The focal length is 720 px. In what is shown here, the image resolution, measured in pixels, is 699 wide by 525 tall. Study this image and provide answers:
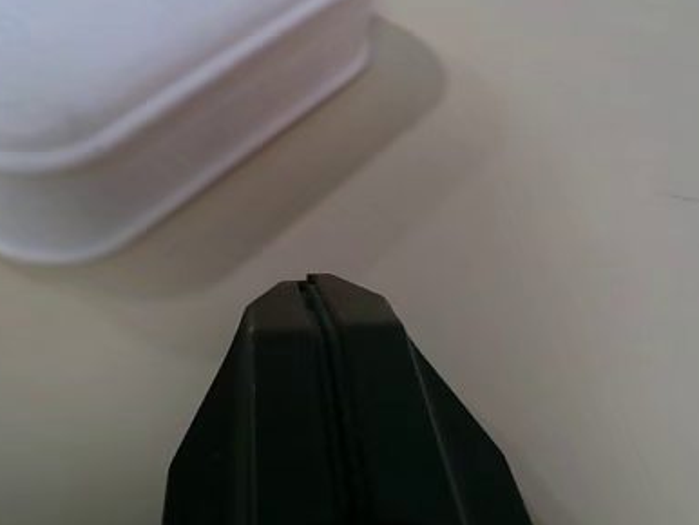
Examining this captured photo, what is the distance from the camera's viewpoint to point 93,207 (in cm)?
9.5

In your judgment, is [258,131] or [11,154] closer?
[11,154]

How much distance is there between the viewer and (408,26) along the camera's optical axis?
15.4 cm

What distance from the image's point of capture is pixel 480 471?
0.07 m

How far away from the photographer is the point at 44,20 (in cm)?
9.0

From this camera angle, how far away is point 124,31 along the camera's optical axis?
9.1 cm

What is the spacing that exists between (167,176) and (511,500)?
0.07 meters

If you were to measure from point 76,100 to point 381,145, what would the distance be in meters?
0.06

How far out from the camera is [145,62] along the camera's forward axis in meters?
0.09

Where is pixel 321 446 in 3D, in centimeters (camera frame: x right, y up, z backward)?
(-0.3, -1.6, -6.2)

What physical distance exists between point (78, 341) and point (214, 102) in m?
0.04

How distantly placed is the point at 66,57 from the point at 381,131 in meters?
0.06

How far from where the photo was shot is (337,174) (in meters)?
0.13

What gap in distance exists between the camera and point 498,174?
132mm

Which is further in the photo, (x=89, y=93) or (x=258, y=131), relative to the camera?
(x=258, y=131)

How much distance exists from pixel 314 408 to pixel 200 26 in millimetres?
55

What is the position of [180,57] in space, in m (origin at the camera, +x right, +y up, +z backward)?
(-0.022, 0.027, -0.090)

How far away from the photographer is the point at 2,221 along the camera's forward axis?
9.8cm

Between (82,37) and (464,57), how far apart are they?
8.5cm

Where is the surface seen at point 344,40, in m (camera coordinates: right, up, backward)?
(-0.001, 0.039, -0.124)
